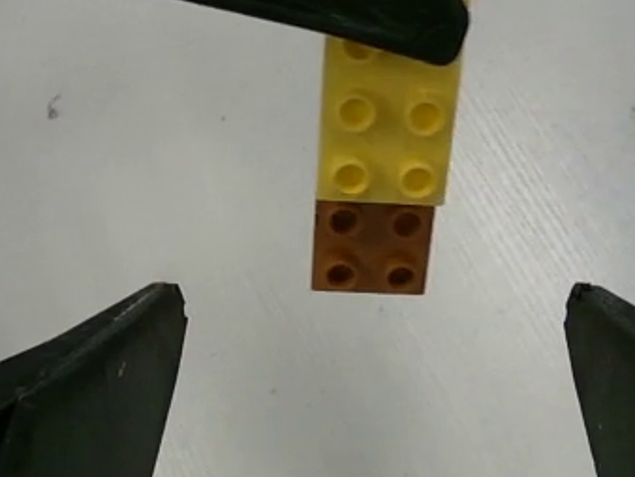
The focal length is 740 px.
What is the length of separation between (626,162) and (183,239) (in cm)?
24.6

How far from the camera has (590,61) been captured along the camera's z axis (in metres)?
0.404

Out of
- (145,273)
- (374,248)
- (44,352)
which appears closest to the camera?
(44,352)

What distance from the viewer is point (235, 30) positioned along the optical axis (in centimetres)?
46.4

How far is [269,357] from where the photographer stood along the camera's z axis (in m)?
0.391

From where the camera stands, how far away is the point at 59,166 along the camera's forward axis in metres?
0.460

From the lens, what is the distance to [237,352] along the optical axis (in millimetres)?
395

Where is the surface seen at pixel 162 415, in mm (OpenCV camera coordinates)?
(-29, 33, 142)

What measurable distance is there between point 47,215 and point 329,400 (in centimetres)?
20.5

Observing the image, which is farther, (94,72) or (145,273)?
(94,72)

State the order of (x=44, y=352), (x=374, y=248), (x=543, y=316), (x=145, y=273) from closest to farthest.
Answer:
1. (x=44, y=352)
2. (x=374, y=248)
3. (x=543, y=316)
4. (x=145, y=273)

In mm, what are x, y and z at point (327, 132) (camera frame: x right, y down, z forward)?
(2, -24, 167)

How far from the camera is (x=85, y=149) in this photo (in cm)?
46.0

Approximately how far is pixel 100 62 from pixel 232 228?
0.153m

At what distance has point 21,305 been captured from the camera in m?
0.435

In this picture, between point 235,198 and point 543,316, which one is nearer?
point 543,316

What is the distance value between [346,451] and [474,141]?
177 millimetres

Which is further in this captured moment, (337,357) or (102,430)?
(337,357)

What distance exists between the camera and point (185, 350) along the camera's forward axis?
0.402 m

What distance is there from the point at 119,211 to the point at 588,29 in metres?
0.292

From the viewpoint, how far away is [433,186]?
16.9 centimetres

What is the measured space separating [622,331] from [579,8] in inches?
13.96

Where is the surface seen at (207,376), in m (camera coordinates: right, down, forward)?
(-0.056, 0.071, 0.395)
